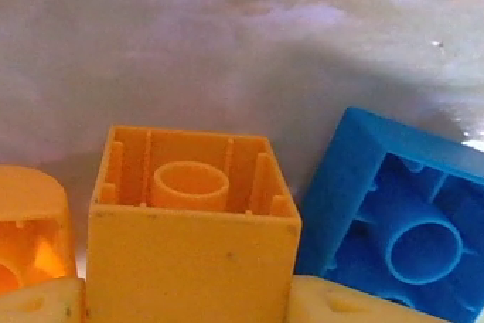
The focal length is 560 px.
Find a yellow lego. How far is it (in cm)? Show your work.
Pixel: (194, 217)
Edge pixels: (88, 263), (289, 278)
Span in the image = sqrt((289 - 88)^2 + (278 - 263)^2) = 202 px
Real span: about 3.1 cm
Depth = focal length * real span / span in the image = 560 * 3.1 / 202 = 8.6 cm
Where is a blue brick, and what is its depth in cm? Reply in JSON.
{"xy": [418, 220], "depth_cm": 9.2}
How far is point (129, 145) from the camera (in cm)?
10.4
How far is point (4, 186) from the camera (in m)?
0.100
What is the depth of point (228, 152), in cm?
10.4
